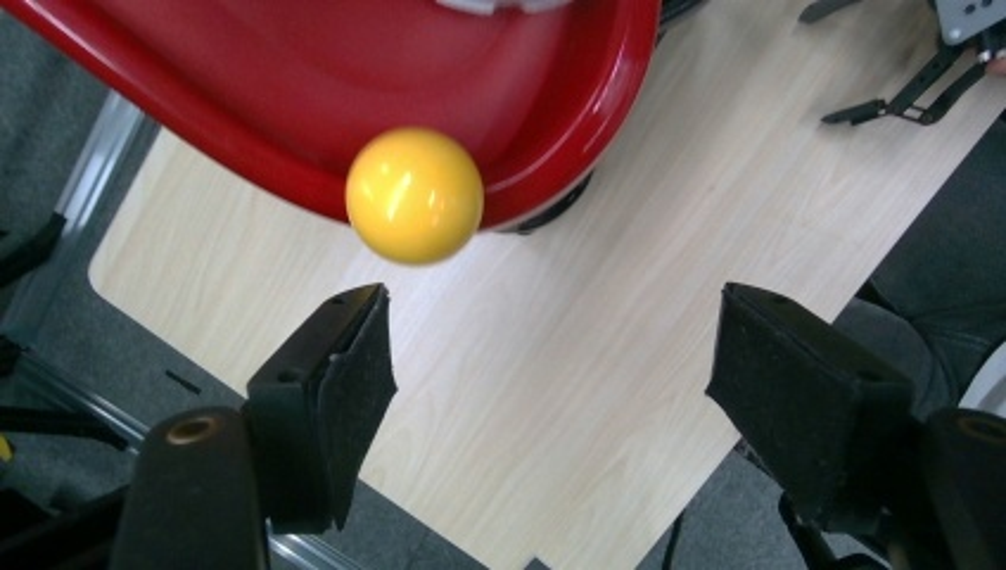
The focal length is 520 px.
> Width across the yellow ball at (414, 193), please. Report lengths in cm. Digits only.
3.0
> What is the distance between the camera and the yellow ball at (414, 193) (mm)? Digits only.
107
